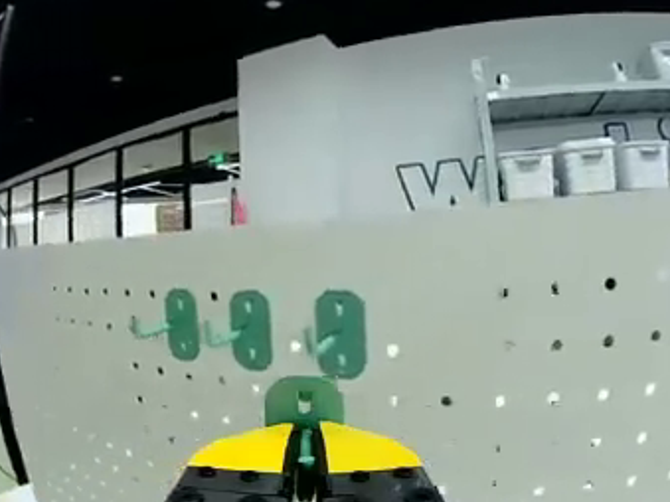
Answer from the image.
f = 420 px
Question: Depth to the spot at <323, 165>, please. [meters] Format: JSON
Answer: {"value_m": 2.72}

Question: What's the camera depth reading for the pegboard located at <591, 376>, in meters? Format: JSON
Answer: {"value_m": 0.16}

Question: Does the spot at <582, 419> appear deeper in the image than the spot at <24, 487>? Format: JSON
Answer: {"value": false}

